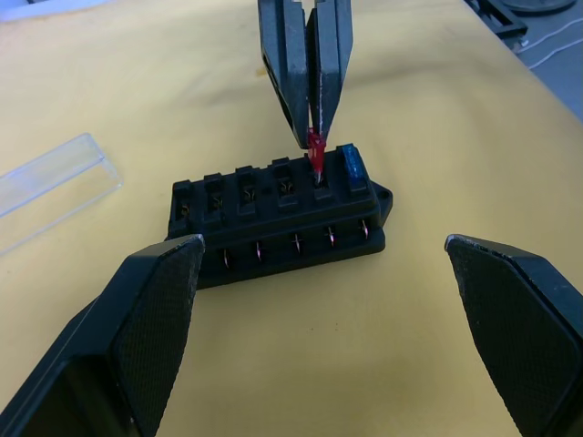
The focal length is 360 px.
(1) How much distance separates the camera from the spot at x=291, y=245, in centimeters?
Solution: About 15.3 cm from the camera.
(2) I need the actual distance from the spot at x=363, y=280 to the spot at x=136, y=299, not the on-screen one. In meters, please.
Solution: I'd say 0.106 m.
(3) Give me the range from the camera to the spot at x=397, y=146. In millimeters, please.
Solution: Somewhere near 197 mm.
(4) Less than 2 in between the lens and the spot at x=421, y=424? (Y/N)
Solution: N.
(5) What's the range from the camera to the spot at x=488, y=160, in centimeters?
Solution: It's 18.1 cm away.
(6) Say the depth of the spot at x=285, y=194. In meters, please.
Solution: That's 0.151 m.
